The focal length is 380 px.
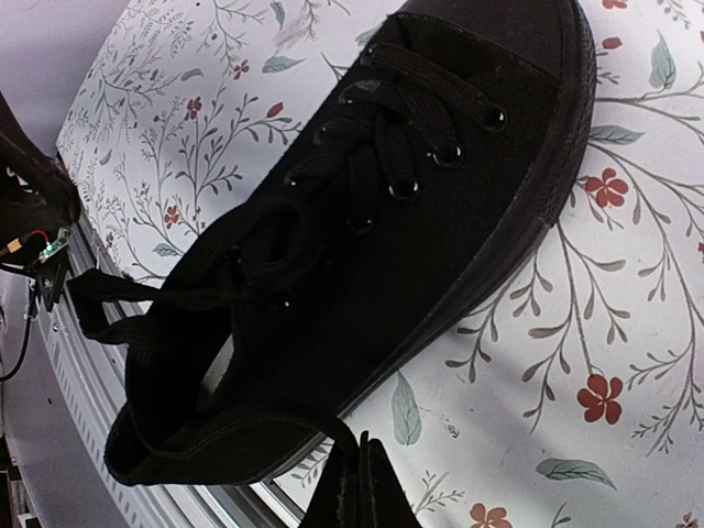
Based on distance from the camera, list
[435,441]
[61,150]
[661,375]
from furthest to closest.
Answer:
[61,150] → [435,441] → [661,375]

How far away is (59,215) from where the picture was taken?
0.100 m

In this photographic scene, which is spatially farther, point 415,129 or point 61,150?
point 61,150

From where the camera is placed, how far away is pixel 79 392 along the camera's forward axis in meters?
0.264

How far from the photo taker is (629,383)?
9.9 cm

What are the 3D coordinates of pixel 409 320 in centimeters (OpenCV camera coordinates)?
(1.6, 1.7, 10.8)

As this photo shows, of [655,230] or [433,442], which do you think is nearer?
[655,230]

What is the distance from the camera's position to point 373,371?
0.370 feet

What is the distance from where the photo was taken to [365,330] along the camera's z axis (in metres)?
0.110

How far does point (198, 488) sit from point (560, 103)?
252mm

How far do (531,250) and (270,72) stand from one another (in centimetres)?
17.2

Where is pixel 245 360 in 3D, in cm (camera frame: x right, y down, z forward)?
(-3.2, 2.9, 10.5)

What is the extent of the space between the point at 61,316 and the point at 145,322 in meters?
0.310

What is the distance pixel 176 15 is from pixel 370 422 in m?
0.375

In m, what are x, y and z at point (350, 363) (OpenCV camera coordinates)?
(-0.001, 0.031, 0.112)

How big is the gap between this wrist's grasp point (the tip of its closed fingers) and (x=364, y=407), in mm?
51

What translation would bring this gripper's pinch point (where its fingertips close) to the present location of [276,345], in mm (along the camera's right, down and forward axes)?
(-24, -28, 14)

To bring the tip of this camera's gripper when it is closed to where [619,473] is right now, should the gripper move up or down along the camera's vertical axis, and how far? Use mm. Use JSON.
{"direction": "down", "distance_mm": 22}

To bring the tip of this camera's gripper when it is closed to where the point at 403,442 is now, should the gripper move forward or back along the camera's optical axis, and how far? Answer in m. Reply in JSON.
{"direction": "forward", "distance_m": 0.041}

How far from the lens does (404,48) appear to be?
102 mm

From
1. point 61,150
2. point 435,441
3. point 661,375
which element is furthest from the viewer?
point 61,150

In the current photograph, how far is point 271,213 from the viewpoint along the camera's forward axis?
92mm

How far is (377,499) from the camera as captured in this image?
64 millimetres

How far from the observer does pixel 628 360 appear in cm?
10.1

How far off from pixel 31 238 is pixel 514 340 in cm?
46.2

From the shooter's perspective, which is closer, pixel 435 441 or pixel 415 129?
pixel 415 129

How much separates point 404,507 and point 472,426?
71mm
